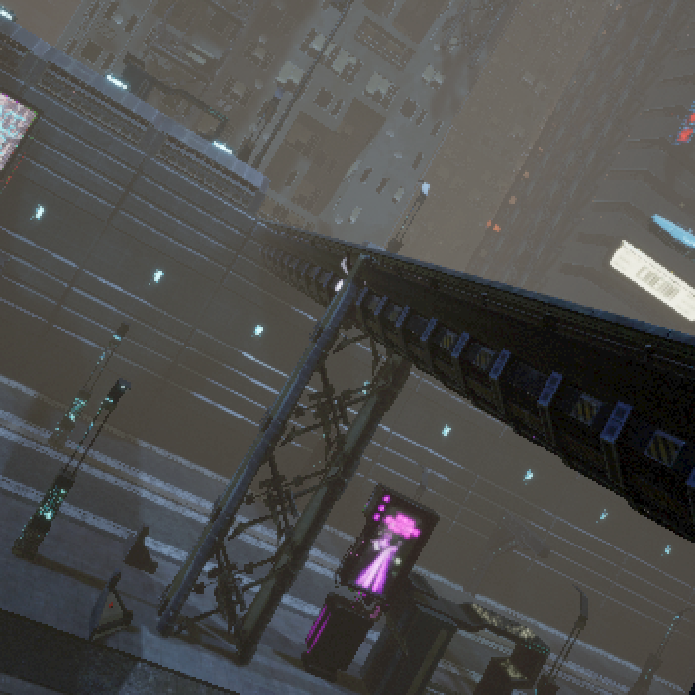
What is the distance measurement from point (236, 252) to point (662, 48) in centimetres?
4712

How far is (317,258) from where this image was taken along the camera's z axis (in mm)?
21823

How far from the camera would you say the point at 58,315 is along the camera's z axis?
2822cm

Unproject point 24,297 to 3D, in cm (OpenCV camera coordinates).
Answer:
(-1460, -230, 2755)

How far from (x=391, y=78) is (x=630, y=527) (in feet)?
110

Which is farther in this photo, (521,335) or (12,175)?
(12,175)

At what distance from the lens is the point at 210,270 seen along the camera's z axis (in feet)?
98.3

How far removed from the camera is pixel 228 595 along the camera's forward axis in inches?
759

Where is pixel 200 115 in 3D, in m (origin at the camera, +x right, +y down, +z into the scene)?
(-10.16, -16.03, 41.01)

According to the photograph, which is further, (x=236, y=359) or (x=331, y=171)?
(x=331, y=171)

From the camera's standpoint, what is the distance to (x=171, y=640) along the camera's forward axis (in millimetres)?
19016

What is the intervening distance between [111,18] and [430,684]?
39712 mm

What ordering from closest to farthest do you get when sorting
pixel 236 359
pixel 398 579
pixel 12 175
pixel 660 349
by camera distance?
1. pixel 660 349
2. pixel 398 579
3. pixel 12 175
4. pixel 236 359

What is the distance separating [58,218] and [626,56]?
51.3 m

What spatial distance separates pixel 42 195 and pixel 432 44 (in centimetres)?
3154

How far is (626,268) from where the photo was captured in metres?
51.7

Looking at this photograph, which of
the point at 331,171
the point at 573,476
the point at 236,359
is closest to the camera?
the point at 236,359

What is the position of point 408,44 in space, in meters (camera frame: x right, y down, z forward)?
(4.55, -22.61, 44.44)

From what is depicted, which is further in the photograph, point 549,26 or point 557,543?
point 549,26

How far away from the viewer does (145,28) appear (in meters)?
38.4

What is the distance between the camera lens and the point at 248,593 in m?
24.0

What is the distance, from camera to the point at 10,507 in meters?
19.9

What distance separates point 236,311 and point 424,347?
1897 centimetres
